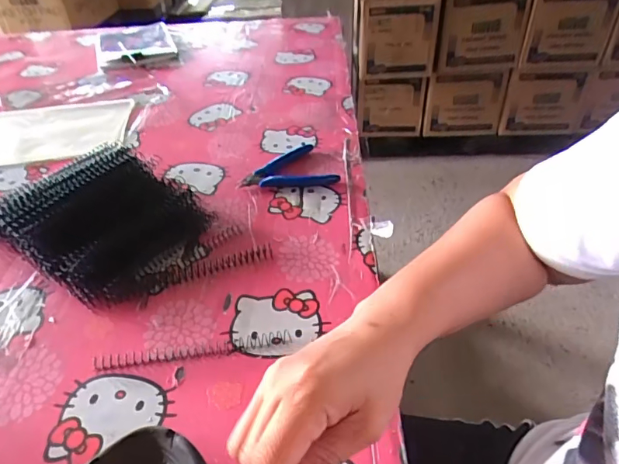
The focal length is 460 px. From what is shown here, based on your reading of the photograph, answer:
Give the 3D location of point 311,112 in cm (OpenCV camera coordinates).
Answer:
(0.3, -18.4, 71.4)

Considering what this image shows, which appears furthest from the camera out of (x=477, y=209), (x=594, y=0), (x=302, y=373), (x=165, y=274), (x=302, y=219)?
(x=594, y=0)

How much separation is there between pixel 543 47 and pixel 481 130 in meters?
0.388

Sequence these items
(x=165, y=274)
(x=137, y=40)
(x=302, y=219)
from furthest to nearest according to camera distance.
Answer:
(x=137, y=40) → (x=302, y=219) → (x=165, y=274)

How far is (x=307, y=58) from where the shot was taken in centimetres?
89.2

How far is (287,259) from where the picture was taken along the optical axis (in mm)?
469

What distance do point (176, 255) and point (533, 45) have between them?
1.817 m

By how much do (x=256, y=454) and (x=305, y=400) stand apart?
0.111 ft

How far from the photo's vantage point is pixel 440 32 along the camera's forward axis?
1.800m

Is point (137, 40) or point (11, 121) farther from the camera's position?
point (137, 40)

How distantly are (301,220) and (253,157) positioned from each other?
14.3 centimetres

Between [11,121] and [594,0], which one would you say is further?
[594,0]

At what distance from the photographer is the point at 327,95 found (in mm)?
757

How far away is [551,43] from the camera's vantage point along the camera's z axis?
1.793 m

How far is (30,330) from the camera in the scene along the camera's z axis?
0.402 m

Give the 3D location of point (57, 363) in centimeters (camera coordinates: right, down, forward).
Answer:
(-21.2, 11.0, 37.5)

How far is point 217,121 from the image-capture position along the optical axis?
2.286 ft

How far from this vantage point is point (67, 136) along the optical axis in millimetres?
679

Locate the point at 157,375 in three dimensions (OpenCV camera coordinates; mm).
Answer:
(-123, 117, 366)

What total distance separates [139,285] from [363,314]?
25.1 centimetres

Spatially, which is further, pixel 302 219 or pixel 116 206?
pixel 302 219

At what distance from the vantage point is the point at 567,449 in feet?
1.127

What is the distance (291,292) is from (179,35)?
79.0 cm
